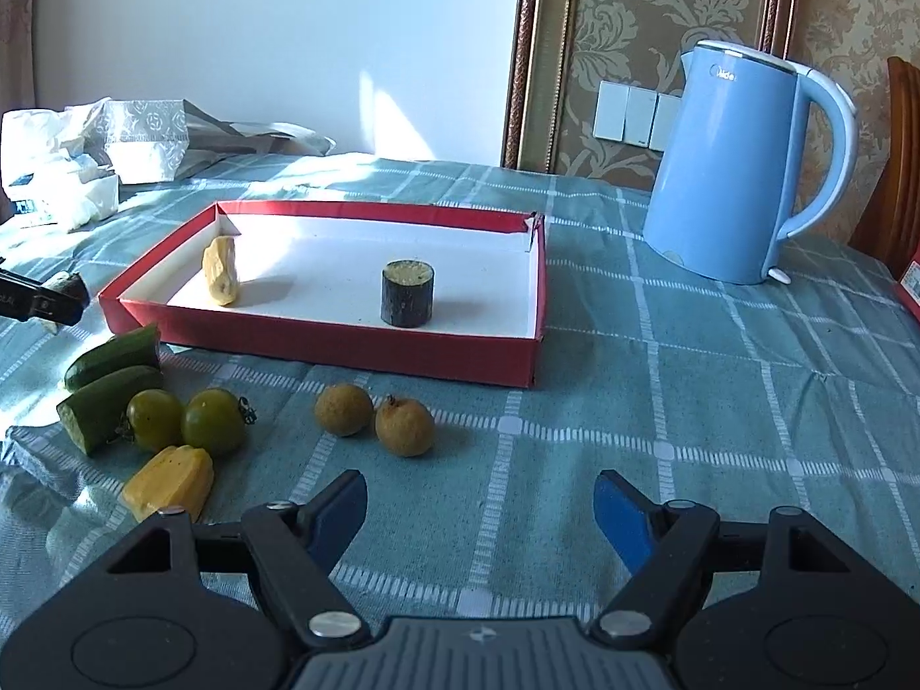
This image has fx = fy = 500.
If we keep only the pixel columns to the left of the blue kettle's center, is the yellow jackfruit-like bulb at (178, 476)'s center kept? Yes.
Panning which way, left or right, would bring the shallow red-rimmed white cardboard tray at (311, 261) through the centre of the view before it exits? Left.
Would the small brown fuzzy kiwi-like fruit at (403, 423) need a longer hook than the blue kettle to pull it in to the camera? No.
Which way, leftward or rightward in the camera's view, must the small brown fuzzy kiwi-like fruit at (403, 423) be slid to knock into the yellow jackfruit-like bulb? Leftward.
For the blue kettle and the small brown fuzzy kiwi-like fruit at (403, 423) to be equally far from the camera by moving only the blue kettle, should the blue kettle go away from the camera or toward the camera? Toward the camera.
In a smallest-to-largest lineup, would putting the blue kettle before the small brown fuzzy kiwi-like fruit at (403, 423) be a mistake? Yes.
